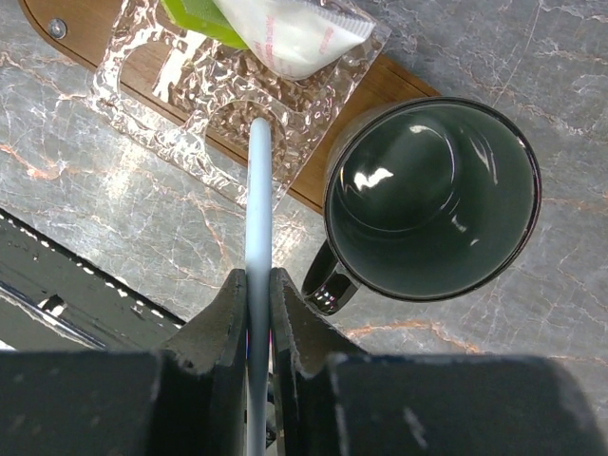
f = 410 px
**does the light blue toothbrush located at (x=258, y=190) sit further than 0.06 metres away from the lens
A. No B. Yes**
B.

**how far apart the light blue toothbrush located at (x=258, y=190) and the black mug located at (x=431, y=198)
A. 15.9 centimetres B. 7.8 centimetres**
A.

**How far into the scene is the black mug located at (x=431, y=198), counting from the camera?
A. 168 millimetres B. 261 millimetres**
B.

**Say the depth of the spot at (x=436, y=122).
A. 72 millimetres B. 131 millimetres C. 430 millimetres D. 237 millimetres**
D.

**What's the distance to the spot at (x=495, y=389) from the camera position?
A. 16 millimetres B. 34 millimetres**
B.

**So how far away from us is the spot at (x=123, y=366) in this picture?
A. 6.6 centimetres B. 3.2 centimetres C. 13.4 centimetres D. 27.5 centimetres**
B.

